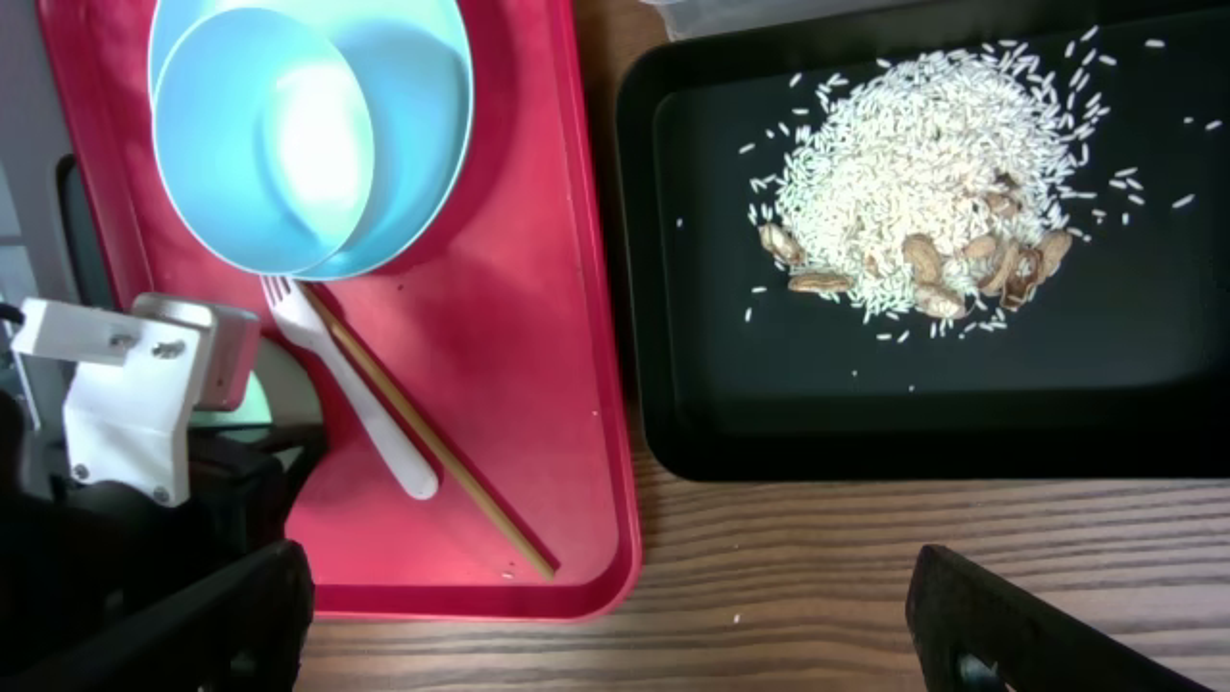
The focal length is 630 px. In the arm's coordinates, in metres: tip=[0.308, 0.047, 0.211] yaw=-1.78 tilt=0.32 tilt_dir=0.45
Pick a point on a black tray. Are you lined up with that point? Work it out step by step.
Black tray: pixel (1079, 395)
Spot straight below the gripper: (699, 338)
Offset right in the picture ≈ 0.167 m
Offset up in the picture ≈ -0.019 m
Picture right, in the arm's axes = (cos(yaw), sin(yaw)) = (cos(-1.78), sin(-1.78)) = (-0.208, -0.978)
Picture up, in the arm's axes = (-sin(yaw), cos(yaw)) = (0.978, -0.208)
Move = offset right × picture right + offset up × picture up = 0.167 × (-0.208, -0.978) + (-0.019) × (0.978, -0.208) = (-0.053, -0.159) m
Target = tip + move = (0.308, 0.047) + (-0.053, -0.159) = (0.255, -0.112) m
Distance to move = √((-0.053)² + (-0.159)²) = 0.168 m
Lined up (within 0.02 m)? 0.168 ≥ 0.02, so no
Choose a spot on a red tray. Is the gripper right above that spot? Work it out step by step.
Red tray: pixel (481, 316)
Spot straight below the gripper: (699, 338)
Offset right in the picture ≈ -0.114 m
Offset up in the picture ≈ 0.007 m
Picture right, in the arm's axes = (cos(yaw), sin(yaw)) = (cos(-1.78), sin(-1.78)) = (-0.208, -0.978)
Picture up, in the arm's axes = (-sin(yaw), cos(yaw)) = (0.978, -0.208)
Move = offset right × picture right + offset up × picture up = -0.114 × (-0.208, -0.978) + 0.007 × (0.978, -0.208) = (0.031, 0.110) m
Target = tip + move = (0.308, 0.047) + (0.031, 0.110) = (0.339, 0.157) m
Distance to move = √(0.031² + 0.110²) = 0.114 m
Lined up (within 0.02 m)? 0.114 ≥ 0.02, so no
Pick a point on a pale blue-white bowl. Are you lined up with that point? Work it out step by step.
Pale blue-white bowl: pixel (398, 37)
Spot straight below the gripper: (699, 338)
Offset right in the picture ≈ -0.149 m
Offset up in the picture ≈ 0.145 m
Picture right, in the arm's axes = (cos(yaw), sin(yaw)) = (cos(-1.78), sin(-1.78)) = (-0.208, -0.978)
Picture up, in the arm's axes = (-sin(yaw), cos(yaw)) = (0.978, -0.208)
Move = offset right × picture right + offset up × picture up = -0.149 × (-0.208, -0.978) + 0.145 × (0.978, -0.208) = (0.173, 0.116) m
Target = tip + move = (0.308, 0.047) + (0.173, 0.116) = (0.481, 0.163) m
Distance to move = √(0.173² + 0.116²) = 0.208 m
Lined up (within 0.02 m)? 0.208 ≥ 0.02, so no
